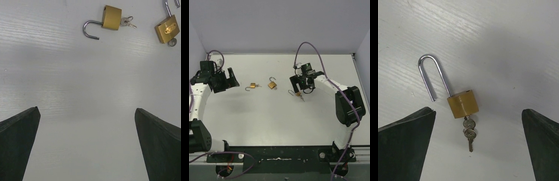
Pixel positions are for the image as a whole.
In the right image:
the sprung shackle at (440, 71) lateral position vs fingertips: Left: 4.3 centimetres
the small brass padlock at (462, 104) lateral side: Left
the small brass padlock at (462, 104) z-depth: 18.2 centimetres
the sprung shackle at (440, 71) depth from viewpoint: 18.4 centimetres
